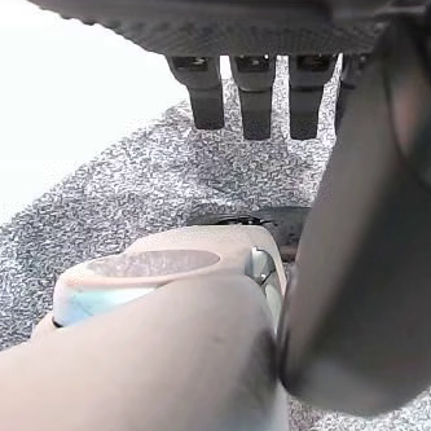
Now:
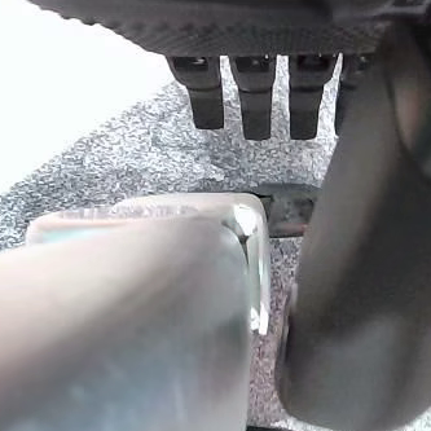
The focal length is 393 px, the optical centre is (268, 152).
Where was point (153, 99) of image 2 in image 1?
[154, 124]
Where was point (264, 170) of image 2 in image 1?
[266, 193]
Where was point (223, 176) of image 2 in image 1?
[225, 200]
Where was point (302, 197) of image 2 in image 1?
[304, 220]
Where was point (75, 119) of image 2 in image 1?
[76, 147]
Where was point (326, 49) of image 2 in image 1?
on the gripper
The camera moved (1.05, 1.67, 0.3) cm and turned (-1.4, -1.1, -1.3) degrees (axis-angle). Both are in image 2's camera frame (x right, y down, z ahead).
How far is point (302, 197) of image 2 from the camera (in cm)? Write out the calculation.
Match in image 1: (304, 220)
Lens distortion: small
With the camera's turn undone = (304, 220) rotated by (1.4, 1.1, 1.3) degrees = (310, 211)
Parallax in y = 211 - 197 = 14 px
Pixels from centre = 211 - 152 = 59 px
Depth = (focal length * move down - pixels from centre * move ahead) / parallax = (393 * 1.67 - 59 * 0.3) / 14 = (656.31 - 17.7) / 14 = 638.61 / 14 = 45.6 cm
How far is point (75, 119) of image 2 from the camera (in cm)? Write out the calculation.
Match in image 1: (76, 147)
Lens distortion: small
With the camera's turn undone = (76, 147) rotated by (1.4, 1.1, 1.3) degrees = (85, 133)
Parallax in y = 133 - 119 = 14 px
Pixels from centre = 133 - 152 = -19 px
Depth = (focal length * move down - pixels from centre * move ahead) / parallax = (393 * 1.67 - (-19) * 0.3) / 14 = (656.31 - (-5.7)) / 14 = 662.01 / 14 = 47.3 cm
